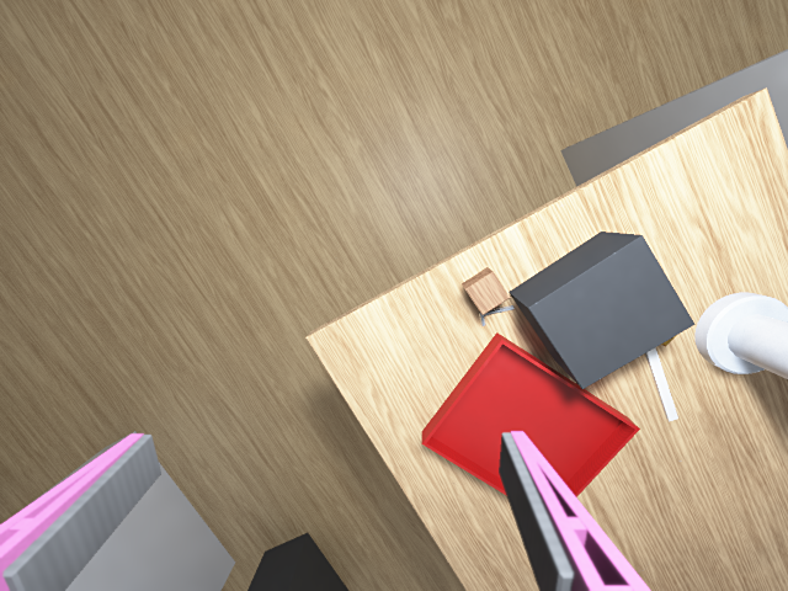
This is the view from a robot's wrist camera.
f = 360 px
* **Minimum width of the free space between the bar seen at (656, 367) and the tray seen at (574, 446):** 0.04 m
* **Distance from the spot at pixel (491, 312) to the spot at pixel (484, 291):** 0.05 m
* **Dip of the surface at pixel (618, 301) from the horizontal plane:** 0°
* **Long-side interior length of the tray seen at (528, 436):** 0.19 m
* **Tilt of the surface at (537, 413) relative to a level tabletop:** 0°
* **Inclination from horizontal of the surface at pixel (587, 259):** 90°
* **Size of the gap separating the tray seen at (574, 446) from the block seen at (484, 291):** 0.04 m
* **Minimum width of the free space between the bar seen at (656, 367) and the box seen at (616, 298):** 0.04 m
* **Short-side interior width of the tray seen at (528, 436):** 0.15 m
